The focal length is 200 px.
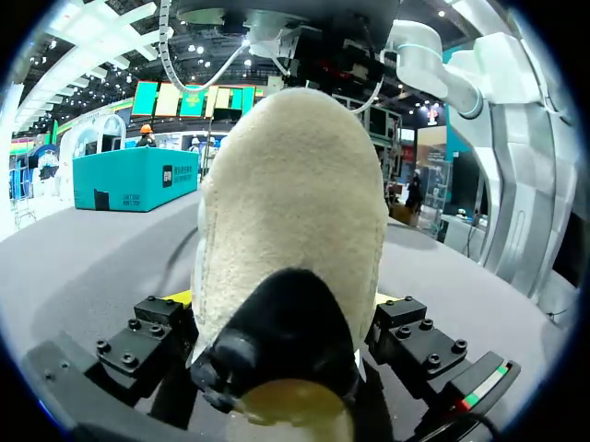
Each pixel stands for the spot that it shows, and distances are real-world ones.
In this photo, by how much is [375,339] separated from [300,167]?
76mm

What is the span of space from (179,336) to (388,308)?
0.286 feet

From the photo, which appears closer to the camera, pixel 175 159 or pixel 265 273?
pixel 265 273

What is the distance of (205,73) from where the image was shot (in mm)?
4111

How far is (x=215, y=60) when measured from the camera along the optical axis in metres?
3.921

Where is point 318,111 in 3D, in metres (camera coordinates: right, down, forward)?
(0.009, -0.033, 0.053)

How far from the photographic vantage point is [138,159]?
0.301 meters

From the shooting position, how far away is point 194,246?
22.2 cm

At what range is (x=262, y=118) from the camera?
0.171ft

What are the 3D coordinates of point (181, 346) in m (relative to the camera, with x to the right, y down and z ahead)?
(-0.045, 0.052, 0.059)

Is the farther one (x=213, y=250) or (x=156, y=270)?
(x=156, y=270)

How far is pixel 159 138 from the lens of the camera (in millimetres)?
4283

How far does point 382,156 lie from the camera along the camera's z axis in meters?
2.464

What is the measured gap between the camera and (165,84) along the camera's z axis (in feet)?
12.785

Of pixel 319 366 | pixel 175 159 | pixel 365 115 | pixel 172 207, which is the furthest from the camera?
pixel 365 115

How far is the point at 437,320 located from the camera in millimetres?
112

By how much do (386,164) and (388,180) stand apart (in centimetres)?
23.9

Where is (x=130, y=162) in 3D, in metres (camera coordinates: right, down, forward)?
(-0.335, -0.123, 0.297)

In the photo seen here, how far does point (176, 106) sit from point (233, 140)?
6.210 metres

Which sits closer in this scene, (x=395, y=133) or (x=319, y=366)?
(x=319, y=366)

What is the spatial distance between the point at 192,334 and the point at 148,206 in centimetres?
38.0

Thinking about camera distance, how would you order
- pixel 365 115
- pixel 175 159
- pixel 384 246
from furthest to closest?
pixel 365 115 > pixel 175 159 > pixel 384 246

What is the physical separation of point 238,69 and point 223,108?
3602 millimetres
